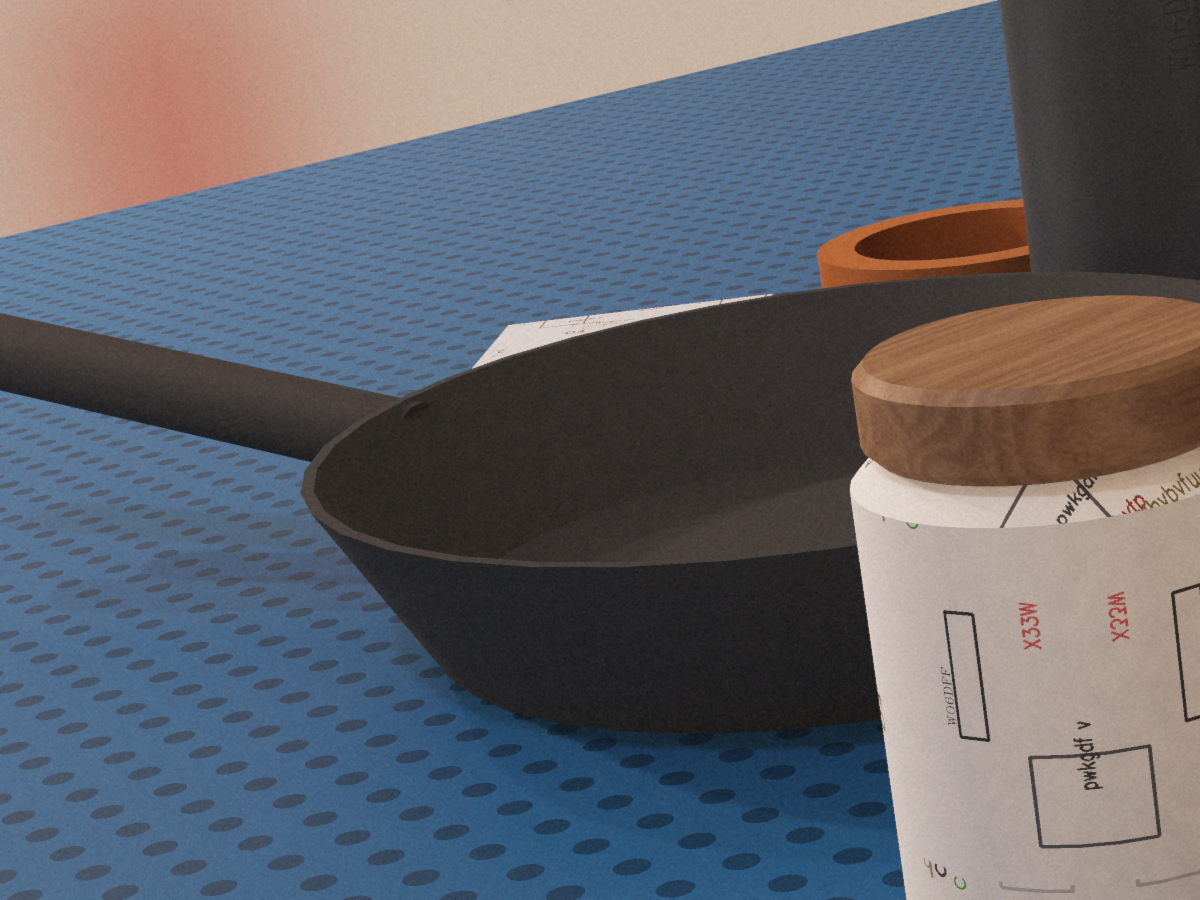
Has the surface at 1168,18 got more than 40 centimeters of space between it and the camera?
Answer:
yes
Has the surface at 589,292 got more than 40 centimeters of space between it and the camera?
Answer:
yes
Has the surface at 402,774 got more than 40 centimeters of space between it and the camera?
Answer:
yes
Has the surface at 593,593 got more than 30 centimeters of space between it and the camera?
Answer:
yes
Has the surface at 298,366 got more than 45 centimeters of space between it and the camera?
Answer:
yes
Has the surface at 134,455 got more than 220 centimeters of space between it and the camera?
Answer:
no
